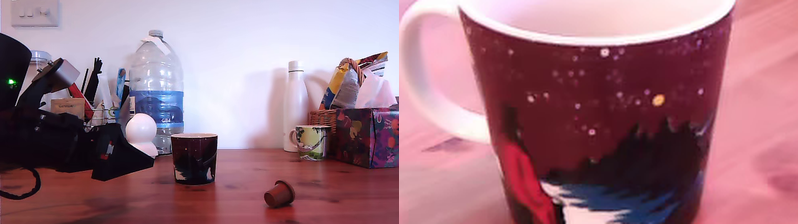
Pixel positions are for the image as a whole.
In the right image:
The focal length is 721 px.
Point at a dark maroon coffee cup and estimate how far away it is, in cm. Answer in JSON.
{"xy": [599, 90], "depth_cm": 18.9}
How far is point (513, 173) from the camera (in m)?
0.222
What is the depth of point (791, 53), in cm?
36.2
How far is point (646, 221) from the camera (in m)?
0.230
